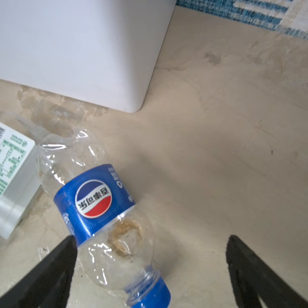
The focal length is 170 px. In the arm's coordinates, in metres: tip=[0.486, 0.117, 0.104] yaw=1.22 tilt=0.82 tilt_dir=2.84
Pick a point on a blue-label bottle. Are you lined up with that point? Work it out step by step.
Blue-label bottle: at (95, 197)
Where the gripper would land if lowered vertically: (154, 236)
Gap right in the image ≈ -0.042 m
Gap up in the image ≈ 0.030 m
Image right, in the arm's axes = (cos(yaw), sin(yaw)) = (cos(1.22), sin(1.22)) = (0.344, 0.939)
Image up, in the arm's axes = (-sin(yaw), cos(yaw)) = (-0.939, 0.344)
Move = gap right * image right + gap up * image up = -0.042 * (0.344, 0.939) + 0.030 * (-0.939, 0.344) = (-0.043, -0.029) m
New position = tip + move = (0.486, 0.117) + (-0.043, -0.029) = (0.443, 0.088) m
Length of the move = sqrt((-0.043)^2 + (-0.029)^2) = 0.052 m
Lined up (within 0.02 m)? 0.052 >= 0.02, so no
